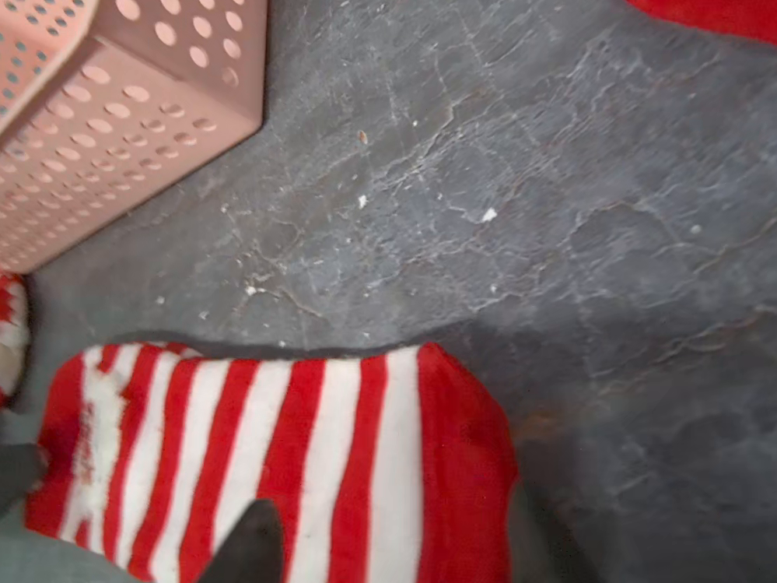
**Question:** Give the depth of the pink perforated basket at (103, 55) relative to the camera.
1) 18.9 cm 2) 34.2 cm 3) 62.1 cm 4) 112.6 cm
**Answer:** 1

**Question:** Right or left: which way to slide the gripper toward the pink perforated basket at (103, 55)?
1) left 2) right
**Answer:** 1

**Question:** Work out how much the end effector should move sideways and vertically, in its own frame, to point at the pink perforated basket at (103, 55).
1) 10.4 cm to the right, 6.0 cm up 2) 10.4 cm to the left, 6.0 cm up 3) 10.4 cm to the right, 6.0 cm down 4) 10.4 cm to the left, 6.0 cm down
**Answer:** 2

